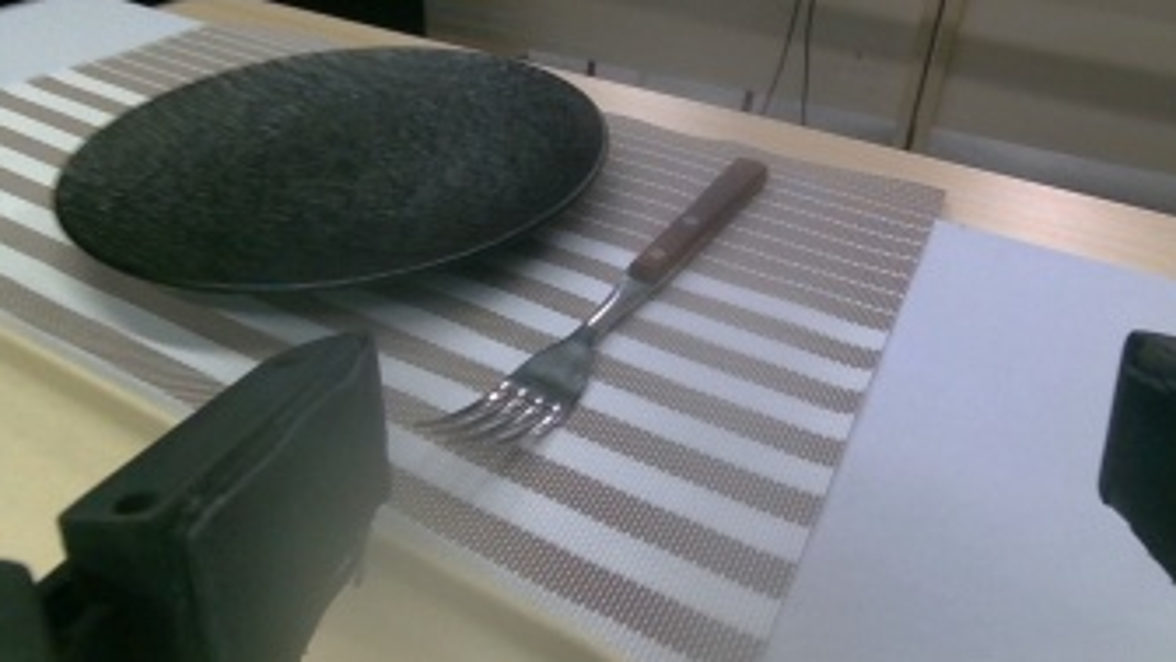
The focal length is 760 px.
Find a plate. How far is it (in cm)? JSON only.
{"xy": [327, 169], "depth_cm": 31.9}
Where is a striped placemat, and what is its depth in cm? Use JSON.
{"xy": [635, 527], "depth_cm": 19.5}
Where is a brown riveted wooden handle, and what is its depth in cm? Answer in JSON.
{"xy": [733, 187], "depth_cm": 31.9}
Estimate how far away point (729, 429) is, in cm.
22.3
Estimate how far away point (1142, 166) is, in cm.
131.1
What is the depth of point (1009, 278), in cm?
29.0
